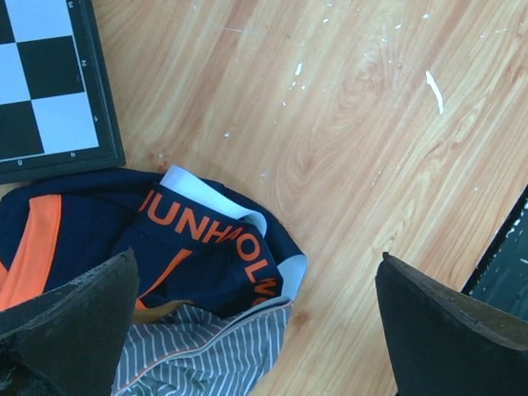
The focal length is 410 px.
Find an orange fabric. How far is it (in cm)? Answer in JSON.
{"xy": [27, 276], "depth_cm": 28.6}
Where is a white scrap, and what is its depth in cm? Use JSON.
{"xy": [429, 77], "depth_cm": 31.0}
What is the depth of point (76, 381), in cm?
9.8
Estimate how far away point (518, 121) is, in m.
0.324
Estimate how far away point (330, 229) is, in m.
0.329
